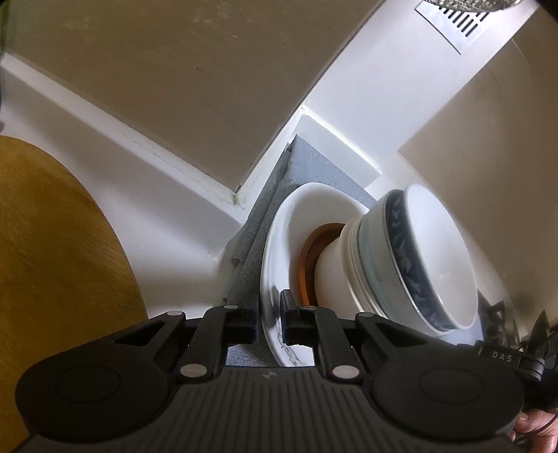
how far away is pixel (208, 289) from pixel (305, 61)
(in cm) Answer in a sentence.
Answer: The vector from pixel (305, 61) to pixel (208, 289) has a length of 16.4 cm.
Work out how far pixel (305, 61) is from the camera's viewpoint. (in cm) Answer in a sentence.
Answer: Pixel (305, 61) has a depth from the camera of 10.6 cm.
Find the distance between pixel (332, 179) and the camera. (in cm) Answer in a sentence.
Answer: From the lens, pixel (332, 179) is about 33.1 cm away.
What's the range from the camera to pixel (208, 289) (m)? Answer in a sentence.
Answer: From where the picture was taken, pixel (208, 289) is about 0.186 m away.
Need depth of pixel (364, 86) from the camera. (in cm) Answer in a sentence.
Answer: Pixel (364, 86) lies at roughly 28.5 cm from the camera.
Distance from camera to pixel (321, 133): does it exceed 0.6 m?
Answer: no
